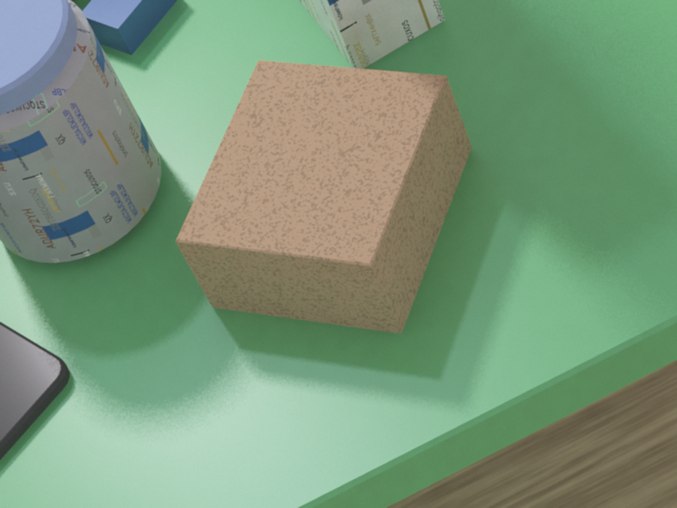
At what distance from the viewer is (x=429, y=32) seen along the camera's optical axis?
103.2 centimetres

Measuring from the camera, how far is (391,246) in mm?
903

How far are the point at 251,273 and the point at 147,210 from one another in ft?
0.329

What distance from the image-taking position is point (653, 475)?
1791 mm

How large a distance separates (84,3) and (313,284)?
0.280 metres

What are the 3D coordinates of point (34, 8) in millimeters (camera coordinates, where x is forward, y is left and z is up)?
(937, 138, 111)

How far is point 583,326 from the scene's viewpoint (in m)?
0.901

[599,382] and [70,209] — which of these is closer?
[599,382]

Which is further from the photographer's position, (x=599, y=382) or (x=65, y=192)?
(x=65, y=192)

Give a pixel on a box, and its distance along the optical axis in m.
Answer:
(327, 195), 0.915 m

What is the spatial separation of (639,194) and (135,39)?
0.295 meters

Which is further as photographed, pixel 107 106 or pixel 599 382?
pixel 107 106

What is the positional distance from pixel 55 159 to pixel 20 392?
109 millimetres

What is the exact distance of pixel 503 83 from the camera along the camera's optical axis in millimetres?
998

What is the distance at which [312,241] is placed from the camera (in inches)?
35.48

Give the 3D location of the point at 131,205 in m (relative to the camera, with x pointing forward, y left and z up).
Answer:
(0.993, 0.100, 0.023)

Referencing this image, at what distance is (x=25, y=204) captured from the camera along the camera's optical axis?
0.965 m

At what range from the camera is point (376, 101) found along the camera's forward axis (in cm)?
94.0
